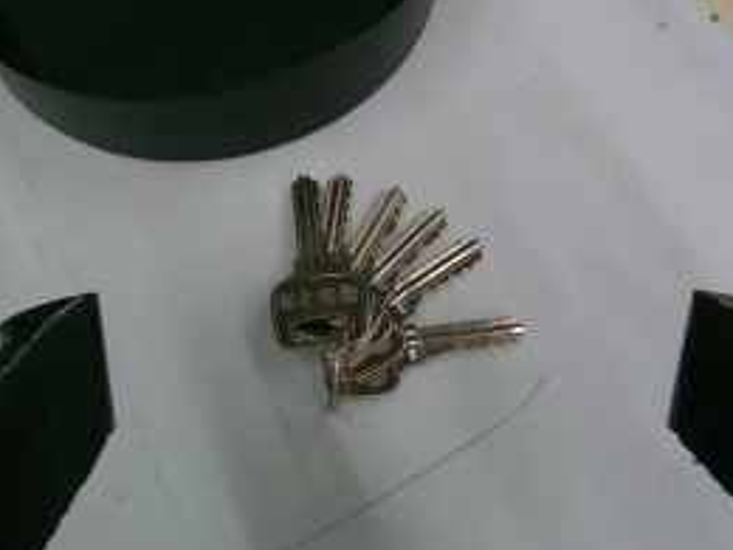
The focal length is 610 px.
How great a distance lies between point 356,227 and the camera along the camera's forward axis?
167 mm

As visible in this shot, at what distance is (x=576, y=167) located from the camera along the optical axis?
17.5 cm

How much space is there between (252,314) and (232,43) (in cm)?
8.5

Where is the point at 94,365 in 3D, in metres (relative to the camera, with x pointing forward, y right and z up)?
(0.089, -0.041, -0.014)

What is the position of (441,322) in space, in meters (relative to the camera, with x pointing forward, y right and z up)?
(0.158, 0.019, -0.012)

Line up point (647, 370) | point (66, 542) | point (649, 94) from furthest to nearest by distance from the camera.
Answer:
1. point (649, 94)
2. point (647, 370)
3. point (66, 542)

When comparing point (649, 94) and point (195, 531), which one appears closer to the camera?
point (195, 531)

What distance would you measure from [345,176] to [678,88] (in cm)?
10.1

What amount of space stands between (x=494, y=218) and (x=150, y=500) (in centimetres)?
11.4

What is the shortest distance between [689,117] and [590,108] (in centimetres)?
2.8

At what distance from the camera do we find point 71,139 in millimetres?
172

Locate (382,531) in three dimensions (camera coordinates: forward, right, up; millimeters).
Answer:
(141, 3, -60)

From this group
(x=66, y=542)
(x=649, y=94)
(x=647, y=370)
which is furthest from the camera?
(x=649, y=94)

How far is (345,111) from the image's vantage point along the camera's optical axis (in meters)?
0.174

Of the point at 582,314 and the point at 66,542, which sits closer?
the point at 66,542

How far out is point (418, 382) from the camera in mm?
153

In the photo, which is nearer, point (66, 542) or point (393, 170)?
point (66, 542)

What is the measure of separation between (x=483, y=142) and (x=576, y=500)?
0.318 feet

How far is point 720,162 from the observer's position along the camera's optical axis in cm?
17.7

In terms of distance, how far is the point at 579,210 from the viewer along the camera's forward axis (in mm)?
171

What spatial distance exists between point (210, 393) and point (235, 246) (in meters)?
0.040

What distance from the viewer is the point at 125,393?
149 millimetres

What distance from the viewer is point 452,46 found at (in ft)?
0.613
